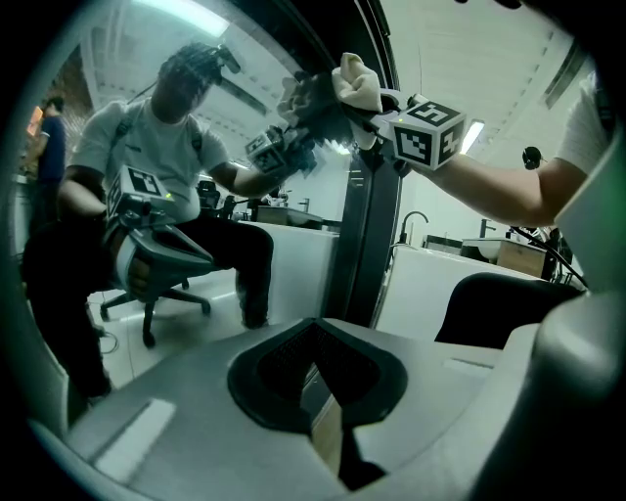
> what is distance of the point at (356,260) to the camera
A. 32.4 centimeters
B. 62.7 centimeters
B. 62.7 centimeters
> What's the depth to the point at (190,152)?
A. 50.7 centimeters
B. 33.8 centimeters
B. 33.8 centimeters
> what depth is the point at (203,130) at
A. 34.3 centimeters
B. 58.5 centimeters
A. 34.3 centimeters
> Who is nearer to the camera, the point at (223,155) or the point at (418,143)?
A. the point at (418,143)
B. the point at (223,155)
A. the point at (418,143)
